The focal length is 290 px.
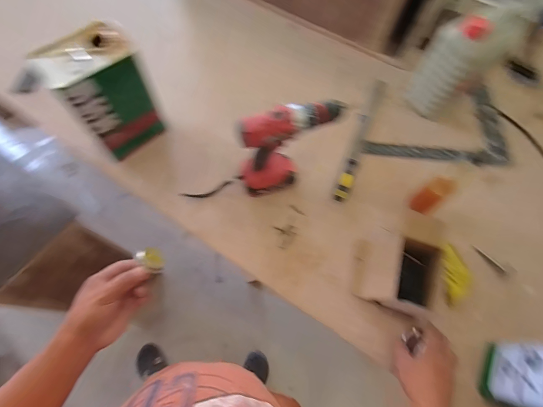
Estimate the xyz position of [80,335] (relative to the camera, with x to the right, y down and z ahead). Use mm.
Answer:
(-239, 165, 361)

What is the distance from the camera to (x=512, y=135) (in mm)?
769

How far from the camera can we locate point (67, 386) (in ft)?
1.156

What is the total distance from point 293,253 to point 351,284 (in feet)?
0.426

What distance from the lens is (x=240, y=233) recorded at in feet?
1.982

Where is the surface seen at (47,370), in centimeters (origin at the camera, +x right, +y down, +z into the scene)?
(-26.3, 19.6, 33.8)

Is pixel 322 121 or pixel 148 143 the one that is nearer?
pixel 322 121

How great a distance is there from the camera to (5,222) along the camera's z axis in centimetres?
66.9

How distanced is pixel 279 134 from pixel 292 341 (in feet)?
3.034

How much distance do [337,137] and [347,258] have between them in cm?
29.4

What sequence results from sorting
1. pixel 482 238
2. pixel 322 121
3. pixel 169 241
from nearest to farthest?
pixel 322 121
pixel 482 238
pixel 169 241

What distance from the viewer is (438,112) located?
0.738 m

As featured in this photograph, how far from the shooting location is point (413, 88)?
752 millimetres

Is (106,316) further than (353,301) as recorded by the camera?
No

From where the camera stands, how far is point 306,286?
0.577 metres

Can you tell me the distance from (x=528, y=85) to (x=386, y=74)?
1.518 feet

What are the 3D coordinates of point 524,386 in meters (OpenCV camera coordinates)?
(0.386, 0.280, 0.439)

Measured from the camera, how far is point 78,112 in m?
0.532

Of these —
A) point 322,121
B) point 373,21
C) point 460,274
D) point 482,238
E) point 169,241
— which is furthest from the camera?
point 169,241

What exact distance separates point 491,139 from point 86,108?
0.941 meters

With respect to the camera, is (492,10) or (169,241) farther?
(169,241)

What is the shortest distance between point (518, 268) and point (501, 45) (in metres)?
0.703

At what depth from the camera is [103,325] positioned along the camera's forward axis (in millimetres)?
378
